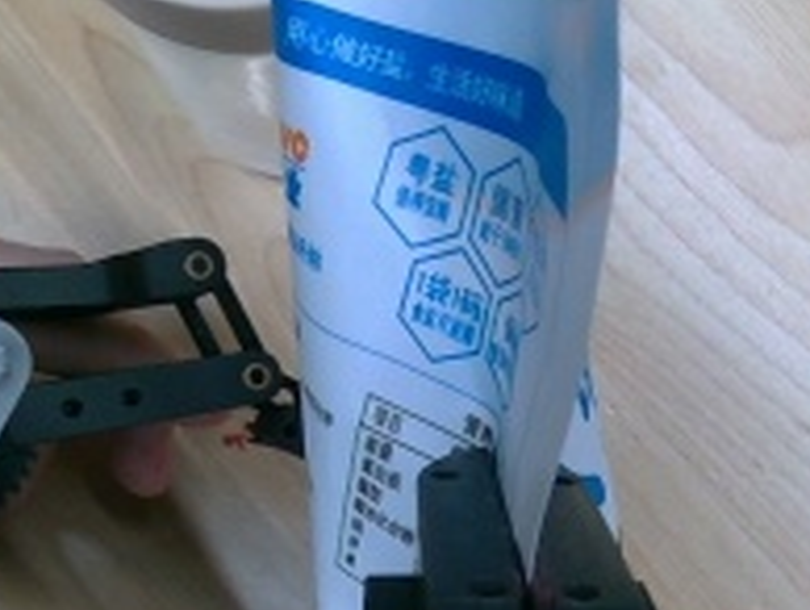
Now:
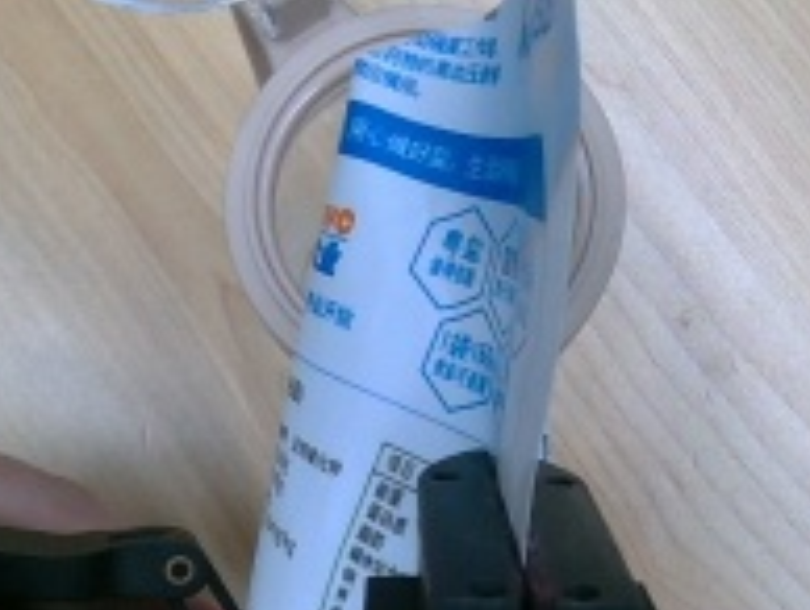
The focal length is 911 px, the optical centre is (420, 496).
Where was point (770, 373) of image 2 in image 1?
[704, 71]
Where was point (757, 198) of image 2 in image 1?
out of view
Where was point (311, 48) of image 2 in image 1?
out of view
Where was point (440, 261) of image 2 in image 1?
moved
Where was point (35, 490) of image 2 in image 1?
moved
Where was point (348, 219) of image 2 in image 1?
moved
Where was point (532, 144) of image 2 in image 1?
moved
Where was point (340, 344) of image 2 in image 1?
moved
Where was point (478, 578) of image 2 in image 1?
on the gripper
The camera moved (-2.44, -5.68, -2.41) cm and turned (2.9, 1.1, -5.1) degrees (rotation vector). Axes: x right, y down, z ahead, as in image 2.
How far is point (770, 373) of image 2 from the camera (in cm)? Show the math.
In image 1: (704, 71)
Lens distortion: small
Corrected for the turn = (704, 71) rotated by (-2.9, -1.1, 5.1) degrees = (713, 153)
Shift in y = 153 − 373 = -220 px
Pixels from centre = 153 − 496 = -343 px
Depth = (focal length × move down − pixels from centre × move ahead) / shift = (911 × (-5.68) − (-343) × (-2.41)) / (-220) = (-5174.48 − 826.63) / (-220) = -6001.11 / (-220) = 27.3 cm
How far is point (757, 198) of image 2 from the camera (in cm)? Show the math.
In image 1: out of view, so can't triangulate
Depth by eye ≈ 27.1 cm
